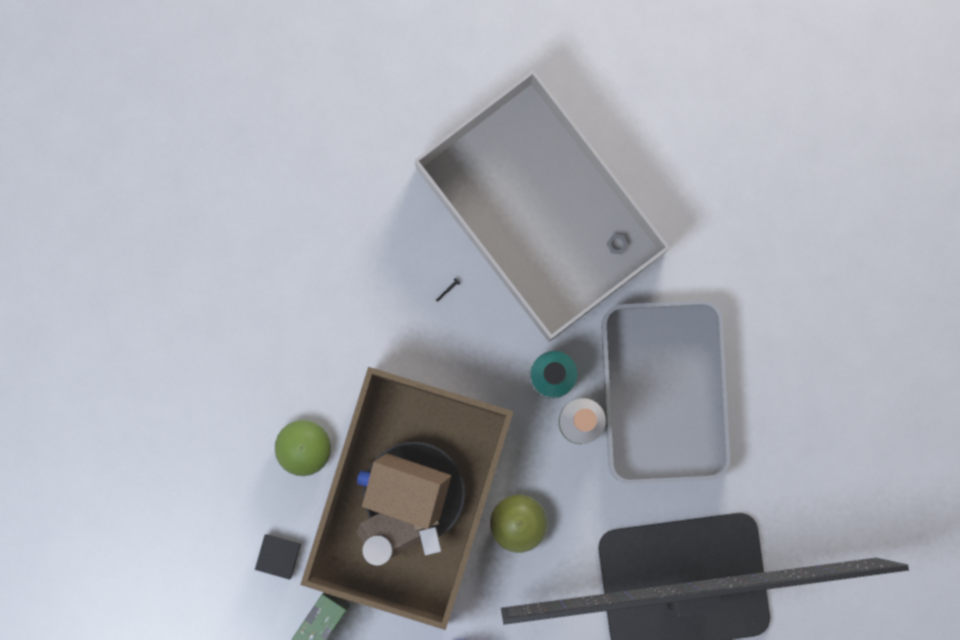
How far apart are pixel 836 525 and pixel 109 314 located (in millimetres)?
1034

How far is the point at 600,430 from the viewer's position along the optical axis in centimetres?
418.3

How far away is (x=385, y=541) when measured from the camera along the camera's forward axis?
420.3 centimetres

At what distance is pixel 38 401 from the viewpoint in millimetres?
4332

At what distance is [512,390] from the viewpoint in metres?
4.33

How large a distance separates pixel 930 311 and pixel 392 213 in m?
0.75

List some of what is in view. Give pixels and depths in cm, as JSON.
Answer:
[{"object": "cube", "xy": [277, 556], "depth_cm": 427.4}, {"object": "bin", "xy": [665, 392], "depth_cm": 433.1}]

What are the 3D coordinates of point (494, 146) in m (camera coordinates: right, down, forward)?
(0.020, -0.238, 4.347)

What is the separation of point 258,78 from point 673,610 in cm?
92.4

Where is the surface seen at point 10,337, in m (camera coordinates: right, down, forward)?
(-0.642, 0.024, 4.336)

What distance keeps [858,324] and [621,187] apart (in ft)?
1.29

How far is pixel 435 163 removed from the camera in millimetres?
4346

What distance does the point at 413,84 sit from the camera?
435.4cm

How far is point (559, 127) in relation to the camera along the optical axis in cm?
434.8

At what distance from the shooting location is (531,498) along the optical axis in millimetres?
4281
